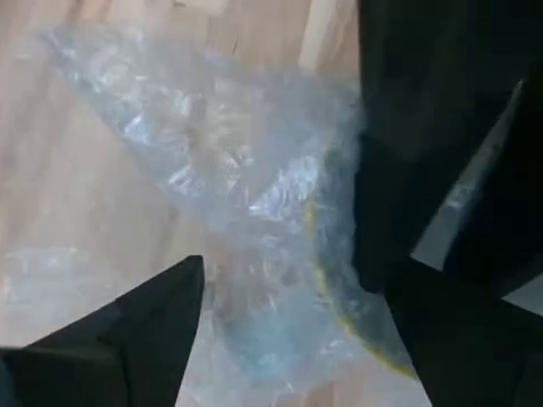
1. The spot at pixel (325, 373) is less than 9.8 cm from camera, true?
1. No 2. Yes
1
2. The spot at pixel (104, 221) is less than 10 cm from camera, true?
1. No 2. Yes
1
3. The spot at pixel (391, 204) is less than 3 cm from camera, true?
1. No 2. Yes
1
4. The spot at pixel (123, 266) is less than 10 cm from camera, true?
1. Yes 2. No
2
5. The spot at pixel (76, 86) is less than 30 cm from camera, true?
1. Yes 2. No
1
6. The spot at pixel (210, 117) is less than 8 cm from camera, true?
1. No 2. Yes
1
